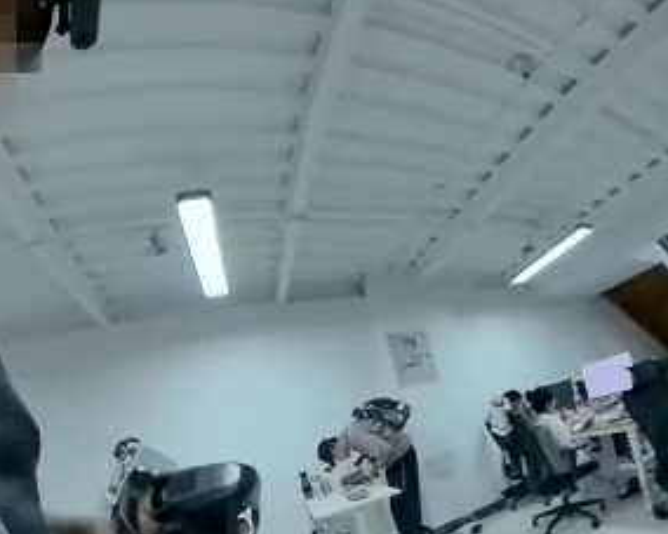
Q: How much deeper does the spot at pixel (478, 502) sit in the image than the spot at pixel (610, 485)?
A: 0.94 m
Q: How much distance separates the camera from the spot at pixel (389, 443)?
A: 2.75 m
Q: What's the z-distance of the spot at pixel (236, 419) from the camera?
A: 3.25 m
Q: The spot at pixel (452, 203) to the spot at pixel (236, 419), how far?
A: 2.82 m
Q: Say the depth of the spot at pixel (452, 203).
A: 3.15 m
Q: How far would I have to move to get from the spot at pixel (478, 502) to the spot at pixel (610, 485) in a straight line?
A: 1.44 m
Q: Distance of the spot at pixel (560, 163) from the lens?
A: 2.71 m
